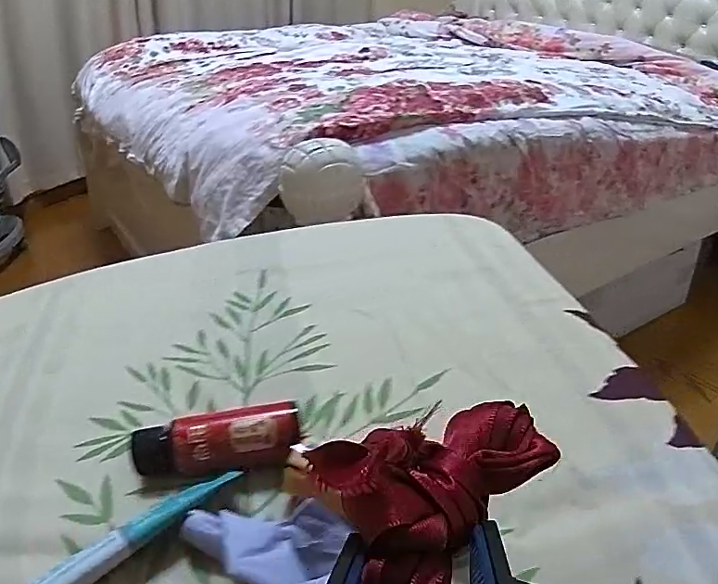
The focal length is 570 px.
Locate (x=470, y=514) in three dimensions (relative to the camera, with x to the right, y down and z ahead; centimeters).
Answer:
(2.2, 4.3, 10.4)

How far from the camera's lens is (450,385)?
0.261 m

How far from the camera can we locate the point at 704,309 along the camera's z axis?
1485 millimetres

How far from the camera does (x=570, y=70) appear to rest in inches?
50.30

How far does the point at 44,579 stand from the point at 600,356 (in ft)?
0.916

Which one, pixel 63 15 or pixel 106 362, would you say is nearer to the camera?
pixel 106 362

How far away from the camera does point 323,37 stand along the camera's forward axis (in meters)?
2.083

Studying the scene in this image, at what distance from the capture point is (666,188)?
109.9 cm

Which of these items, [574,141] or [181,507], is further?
[574,141]

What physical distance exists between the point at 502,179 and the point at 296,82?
370mm

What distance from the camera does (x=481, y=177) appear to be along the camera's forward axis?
0.774 m

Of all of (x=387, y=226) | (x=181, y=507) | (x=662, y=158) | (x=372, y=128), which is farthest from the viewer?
(x=662, y=158)

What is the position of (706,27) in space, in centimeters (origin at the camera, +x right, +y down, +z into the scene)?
(128.7, -111.9, 175.7)

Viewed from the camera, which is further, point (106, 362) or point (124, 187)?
point (124, 187)

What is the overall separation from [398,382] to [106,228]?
2.204 m

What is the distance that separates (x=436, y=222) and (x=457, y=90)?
0.516 m

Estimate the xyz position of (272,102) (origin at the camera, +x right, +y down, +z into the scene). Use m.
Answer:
(-0.123, -0.269, 0.765)

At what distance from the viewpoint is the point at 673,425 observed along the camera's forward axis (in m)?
0.238

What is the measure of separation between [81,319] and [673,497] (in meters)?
0.343

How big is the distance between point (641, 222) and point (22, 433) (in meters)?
1.170

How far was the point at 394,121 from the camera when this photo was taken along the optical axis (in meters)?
0.720

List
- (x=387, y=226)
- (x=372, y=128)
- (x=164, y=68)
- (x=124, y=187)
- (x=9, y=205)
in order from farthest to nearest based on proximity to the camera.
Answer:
(x=9, y=205) > (x=124, y=187) > (x=164, y=68) > (x=372, y=128) > (x=387, y=226)

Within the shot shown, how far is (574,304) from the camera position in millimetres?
332
